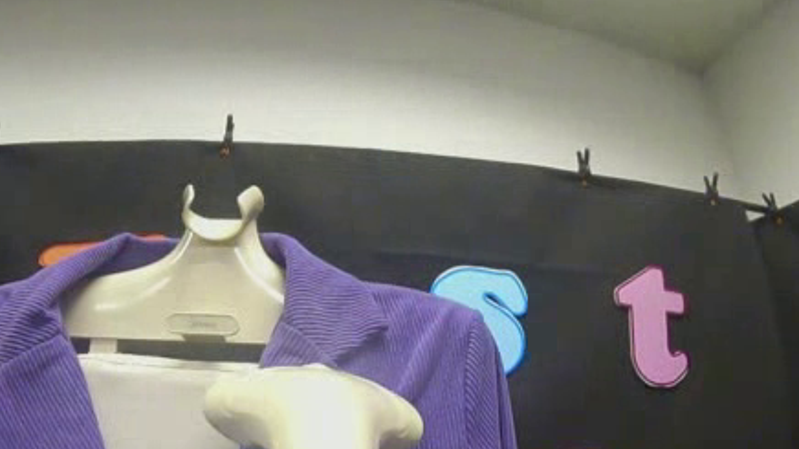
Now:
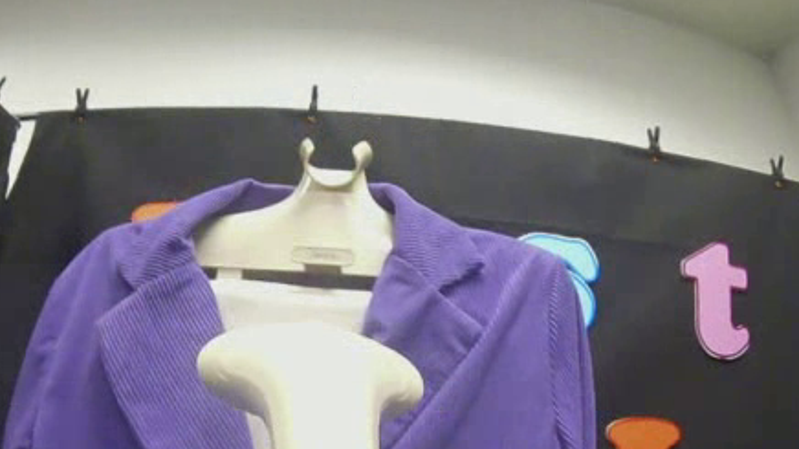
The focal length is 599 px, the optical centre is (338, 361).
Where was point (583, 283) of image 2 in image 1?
[508, 321]
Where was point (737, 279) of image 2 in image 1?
[673, 304]
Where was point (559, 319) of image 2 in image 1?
[475, 377]
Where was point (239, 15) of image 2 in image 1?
[158, 42]
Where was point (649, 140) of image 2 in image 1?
[578, 162]
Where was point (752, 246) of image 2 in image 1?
[688, 269]
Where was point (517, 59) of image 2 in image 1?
[442, 82]
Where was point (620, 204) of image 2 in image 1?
[548, 231]
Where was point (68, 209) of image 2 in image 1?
out of view
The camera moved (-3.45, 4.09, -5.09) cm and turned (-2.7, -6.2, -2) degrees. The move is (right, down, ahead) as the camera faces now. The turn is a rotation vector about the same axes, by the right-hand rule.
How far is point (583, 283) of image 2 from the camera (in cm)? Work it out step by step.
Match in image 1: (508, 321)
Lens distortion: too large to triangulate
Depth ≈ 110.7 cm
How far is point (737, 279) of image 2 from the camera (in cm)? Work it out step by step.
Match in image 1: (673, 304)
Lens distortion: too large to triangulate
Depth ≈ 110.0 cm
